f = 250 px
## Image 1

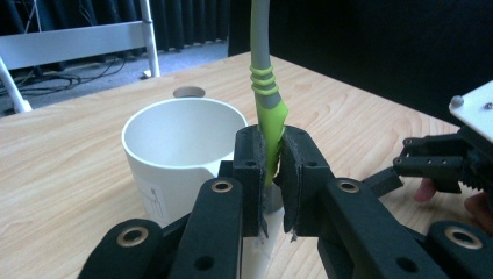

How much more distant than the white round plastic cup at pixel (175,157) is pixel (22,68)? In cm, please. That's about 133.9 centimeters.
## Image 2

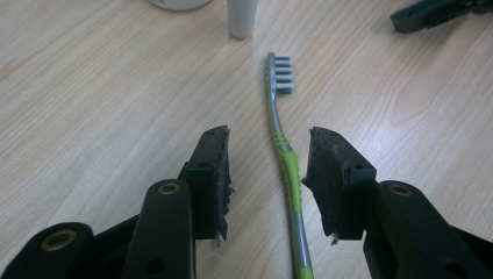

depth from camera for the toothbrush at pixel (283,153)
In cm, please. I'd say 15.8 centimeters.
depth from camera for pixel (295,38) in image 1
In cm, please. Close to 139.2 centimeters.
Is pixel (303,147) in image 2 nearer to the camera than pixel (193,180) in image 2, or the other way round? Pixel (193,180) in image 2, by the look of it.
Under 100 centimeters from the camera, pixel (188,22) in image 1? No
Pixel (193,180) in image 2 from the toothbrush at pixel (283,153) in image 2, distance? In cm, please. approx 9.2 centimeters
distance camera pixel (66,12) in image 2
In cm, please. Approximately 18.0 centimeters.
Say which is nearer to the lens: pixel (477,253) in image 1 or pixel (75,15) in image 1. Pixel (477,253) in image 1, by the look of it.
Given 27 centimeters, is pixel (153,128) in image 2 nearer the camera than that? Yes
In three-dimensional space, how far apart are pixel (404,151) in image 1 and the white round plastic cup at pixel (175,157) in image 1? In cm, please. They're about 20.8 centimeters apart.
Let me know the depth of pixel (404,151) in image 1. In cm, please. Its depth is about 23.4 centimeters.
